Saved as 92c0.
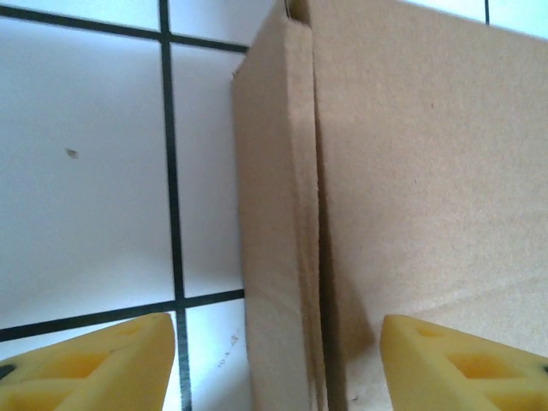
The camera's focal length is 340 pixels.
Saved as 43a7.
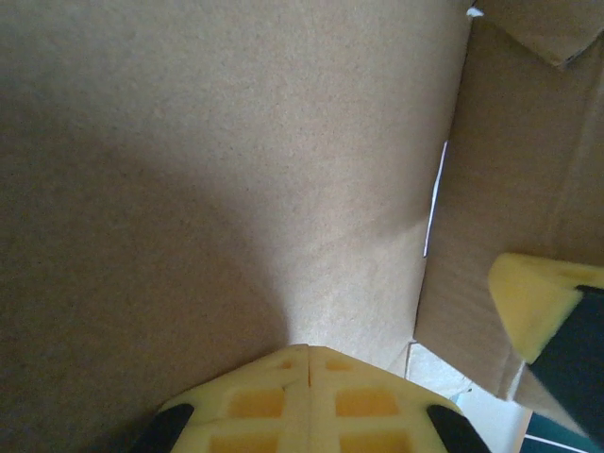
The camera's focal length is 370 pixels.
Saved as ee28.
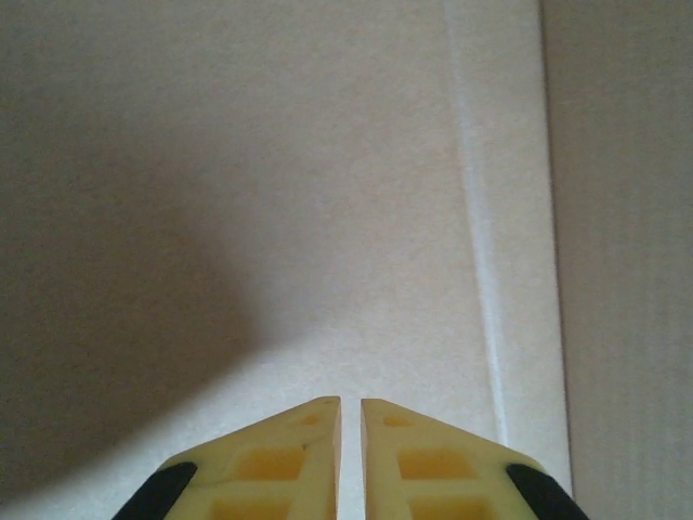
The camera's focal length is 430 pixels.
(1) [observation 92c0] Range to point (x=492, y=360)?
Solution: 2.8 inches from the camera.
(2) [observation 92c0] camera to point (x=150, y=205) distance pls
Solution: About 4.8 inches from the camera.
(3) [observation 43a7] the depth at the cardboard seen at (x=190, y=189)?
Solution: Roughly 2.4 inches from the viewpoint.
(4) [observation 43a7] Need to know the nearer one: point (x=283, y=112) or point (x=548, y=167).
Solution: Point (x=283, y=112).
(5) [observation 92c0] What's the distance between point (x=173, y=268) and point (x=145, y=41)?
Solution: Roughly 3.3 inches.
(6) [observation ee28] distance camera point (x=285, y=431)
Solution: Around 2.9 inches.
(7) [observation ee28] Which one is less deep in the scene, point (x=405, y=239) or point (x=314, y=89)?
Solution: Point (x=314, y=89) is nearer the lens.
